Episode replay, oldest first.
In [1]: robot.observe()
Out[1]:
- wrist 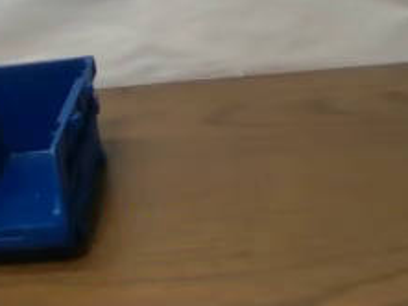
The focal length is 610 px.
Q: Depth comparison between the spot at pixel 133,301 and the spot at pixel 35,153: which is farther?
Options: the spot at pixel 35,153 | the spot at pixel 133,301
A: the spot at pixel 35,153
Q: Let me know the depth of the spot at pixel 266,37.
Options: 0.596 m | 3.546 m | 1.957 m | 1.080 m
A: 0.596 m
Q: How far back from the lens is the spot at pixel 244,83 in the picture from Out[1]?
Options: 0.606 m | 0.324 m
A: 0.606 m
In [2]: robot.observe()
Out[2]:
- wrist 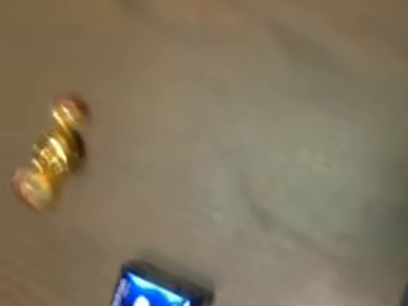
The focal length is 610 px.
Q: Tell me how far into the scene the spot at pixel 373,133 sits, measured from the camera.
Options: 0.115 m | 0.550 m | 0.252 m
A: 0.252 m
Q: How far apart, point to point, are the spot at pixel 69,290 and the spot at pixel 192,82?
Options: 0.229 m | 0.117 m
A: 0.117 m
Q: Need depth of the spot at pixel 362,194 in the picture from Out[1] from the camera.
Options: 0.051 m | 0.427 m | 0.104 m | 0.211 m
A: 0.427 m
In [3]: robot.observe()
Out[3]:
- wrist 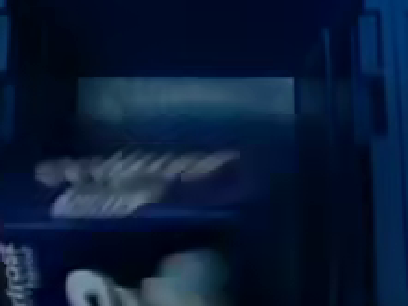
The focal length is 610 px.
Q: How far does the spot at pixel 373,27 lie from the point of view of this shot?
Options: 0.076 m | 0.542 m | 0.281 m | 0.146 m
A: 0.146 m
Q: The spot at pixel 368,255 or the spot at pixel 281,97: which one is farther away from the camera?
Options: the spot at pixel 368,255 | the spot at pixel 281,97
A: the spot at pixel 281,97
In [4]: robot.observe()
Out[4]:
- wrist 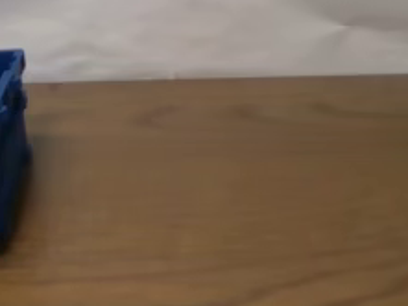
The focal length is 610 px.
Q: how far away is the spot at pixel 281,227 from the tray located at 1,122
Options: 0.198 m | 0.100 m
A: 0.198 m
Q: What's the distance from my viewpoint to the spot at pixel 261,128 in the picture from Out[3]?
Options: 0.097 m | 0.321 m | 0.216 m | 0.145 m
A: 0.216 m
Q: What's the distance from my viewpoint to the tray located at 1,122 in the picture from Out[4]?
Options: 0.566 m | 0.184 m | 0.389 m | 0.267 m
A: 0.389 m
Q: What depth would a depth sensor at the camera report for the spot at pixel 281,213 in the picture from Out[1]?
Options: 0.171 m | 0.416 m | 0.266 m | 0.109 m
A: 0.416 m
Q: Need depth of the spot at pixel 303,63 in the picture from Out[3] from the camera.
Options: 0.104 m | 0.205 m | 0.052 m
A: 0.205 m
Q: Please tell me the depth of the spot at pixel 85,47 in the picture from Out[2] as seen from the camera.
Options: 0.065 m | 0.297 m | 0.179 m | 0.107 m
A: 0.297 m
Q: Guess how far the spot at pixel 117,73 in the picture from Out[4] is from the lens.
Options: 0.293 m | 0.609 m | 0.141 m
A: 0.609 m
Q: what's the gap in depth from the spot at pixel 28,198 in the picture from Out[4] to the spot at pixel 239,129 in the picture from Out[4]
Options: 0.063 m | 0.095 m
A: 0.095 m
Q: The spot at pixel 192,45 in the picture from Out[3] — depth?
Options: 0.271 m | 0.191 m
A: 0.191 m
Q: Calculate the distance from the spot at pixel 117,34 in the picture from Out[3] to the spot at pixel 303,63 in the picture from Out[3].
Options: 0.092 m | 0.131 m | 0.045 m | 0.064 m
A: 0.064 m
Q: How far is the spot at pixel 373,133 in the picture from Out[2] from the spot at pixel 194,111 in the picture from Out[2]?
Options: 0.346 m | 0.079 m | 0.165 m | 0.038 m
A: 0.079 m
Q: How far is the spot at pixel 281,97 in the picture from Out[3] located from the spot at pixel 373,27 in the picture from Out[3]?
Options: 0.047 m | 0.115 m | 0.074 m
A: 0.074 m
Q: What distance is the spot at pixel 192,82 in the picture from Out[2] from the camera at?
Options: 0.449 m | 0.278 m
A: 0.278 m
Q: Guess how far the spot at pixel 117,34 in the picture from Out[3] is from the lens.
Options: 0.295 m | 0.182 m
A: 0.182 m
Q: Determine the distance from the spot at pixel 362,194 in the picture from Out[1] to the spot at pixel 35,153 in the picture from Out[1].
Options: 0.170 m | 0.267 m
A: 0.267 m
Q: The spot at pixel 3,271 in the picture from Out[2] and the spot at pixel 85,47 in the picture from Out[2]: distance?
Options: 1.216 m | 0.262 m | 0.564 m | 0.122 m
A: 0.122 m
